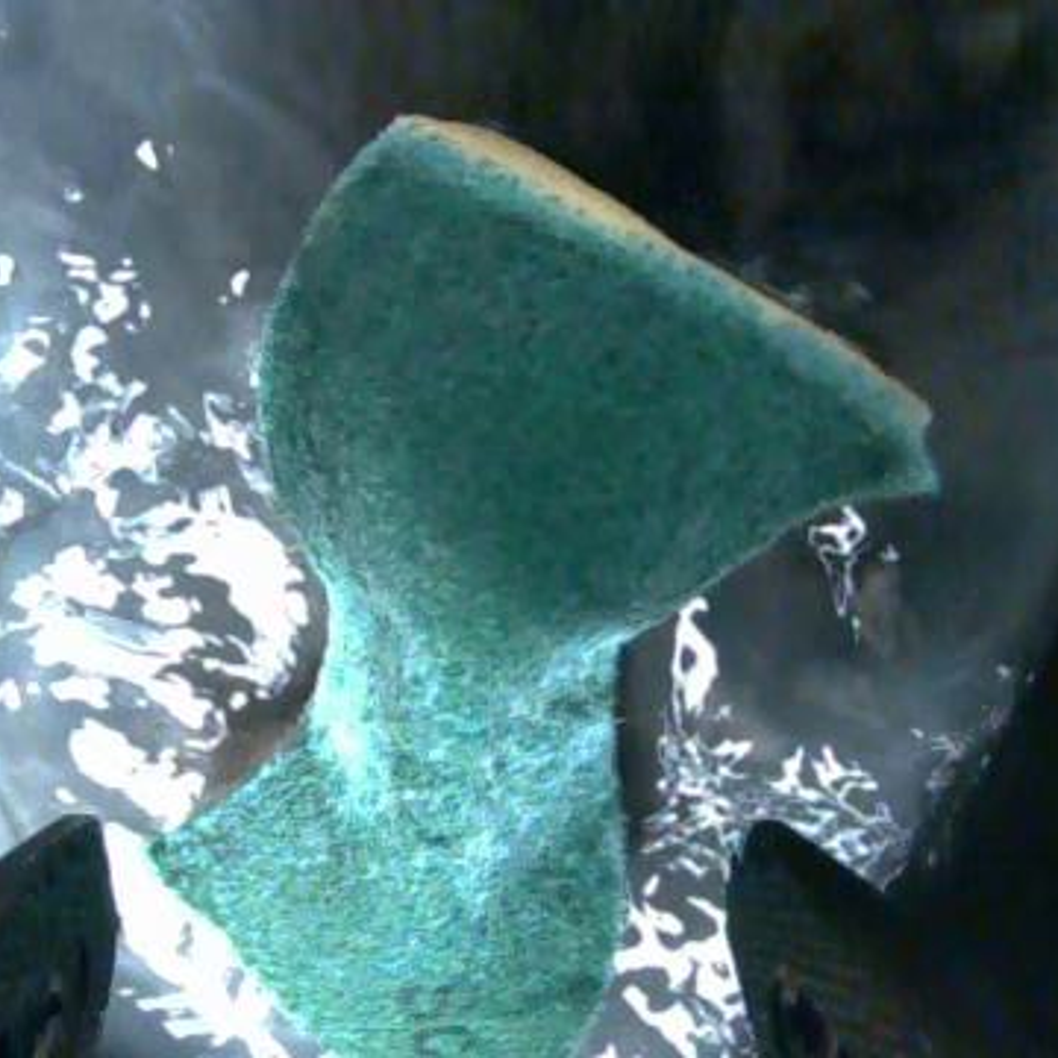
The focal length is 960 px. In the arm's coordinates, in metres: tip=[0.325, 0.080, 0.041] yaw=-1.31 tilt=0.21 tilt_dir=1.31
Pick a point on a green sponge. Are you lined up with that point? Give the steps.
Green sponge: at (562, 421)
Spot straight below the gripper: (442, 762)
Gap right in the picture ≈ 0.011 m
Gap up in the picture ≈ 0.043 m
Picture right, in the arm's axes = (cos(yaw), sin(yaw)) = (cos(-1.31), sin(-1.31)) = (0.258, -0.966)
Picture up, in the arm's axes = (-sin(yaw), cos(yaw)) = (0.966, 0.258)
Move = gap right × picture right + gap up × picture up = 0.011 × (0.258, -0.966) + 0.043 × (0.966, 0.258) = (0.044, 0.000) m
New position = tip + move = (0.325, 0.080) + (0.044, 0.000) = (0.369, 0.080) m
Length of the move = √(0.044² + 0.000²) = 0.044 m
Lined up (within 0.02 m)? 0.044 ≥ 0.02, so no
